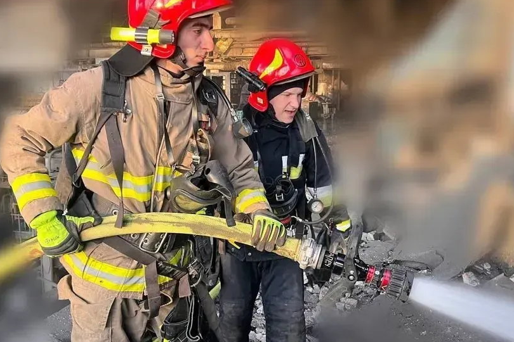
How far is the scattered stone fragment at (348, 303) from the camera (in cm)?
403.5
